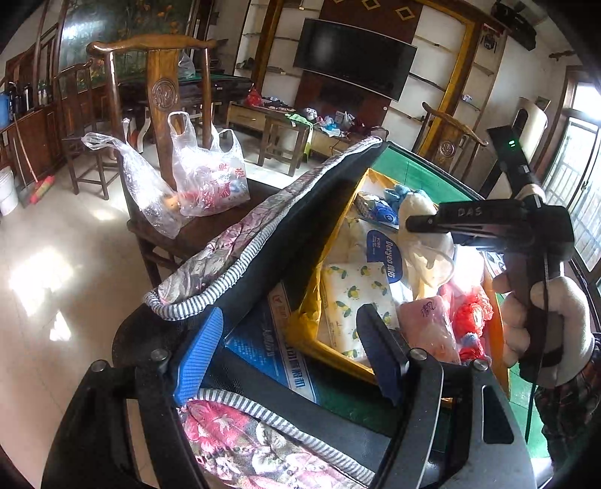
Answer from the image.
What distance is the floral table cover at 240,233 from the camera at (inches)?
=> 8.7
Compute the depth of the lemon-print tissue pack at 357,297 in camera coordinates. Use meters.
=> 0.160
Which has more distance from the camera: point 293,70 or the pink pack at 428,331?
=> point 293,70
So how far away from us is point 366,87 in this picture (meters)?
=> 1.896
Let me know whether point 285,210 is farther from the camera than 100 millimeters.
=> Yep.
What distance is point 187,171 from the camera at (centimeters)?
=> 53.5
